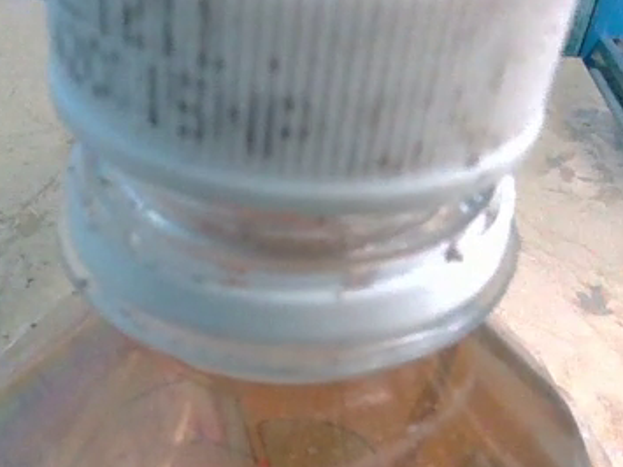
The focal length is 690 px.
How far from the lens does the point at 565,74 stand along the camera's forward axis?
55.1cm

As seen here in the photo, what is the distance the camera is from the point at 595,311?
31.2 cm

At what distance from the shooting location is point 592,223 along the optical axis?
37.2 cm

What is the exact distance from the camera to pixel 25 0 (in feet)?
1.96

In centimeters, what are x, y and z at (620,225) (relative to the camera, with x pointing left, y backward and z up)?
(-16.3, -37.5, 0.4)

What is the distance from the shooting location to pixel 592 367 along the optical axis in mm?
282

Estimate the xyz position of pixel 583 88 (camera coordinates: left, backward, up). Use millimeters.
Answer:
(-202, -529, 108)

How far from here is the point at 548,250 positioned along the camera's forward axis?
0.35 metres

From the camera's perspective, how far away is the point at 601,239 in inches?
14.23

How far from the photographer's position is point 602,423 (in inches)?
10.17

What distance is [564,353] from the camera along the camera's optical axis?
28.7cm

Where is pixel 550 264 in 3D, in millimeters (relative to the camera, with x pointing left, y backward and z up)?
(-114, -339, -15)

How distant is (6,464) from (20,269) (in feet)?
0.87
